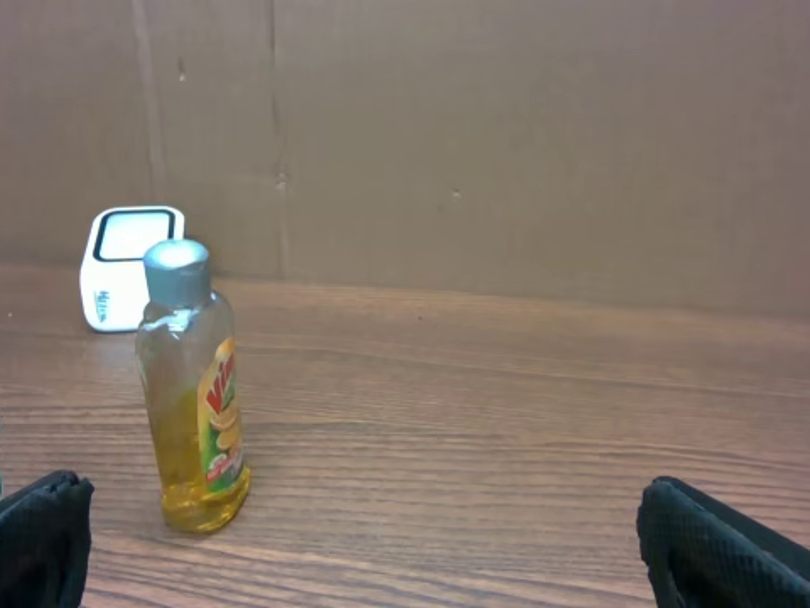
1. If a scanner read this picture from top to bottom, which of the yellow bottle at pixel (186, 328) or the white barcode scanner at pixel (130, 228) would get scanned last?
The yellow bottle
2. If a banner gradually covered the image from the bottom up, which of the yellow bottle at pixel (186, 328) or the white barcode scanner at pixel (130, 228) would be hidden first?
The yellow bottle
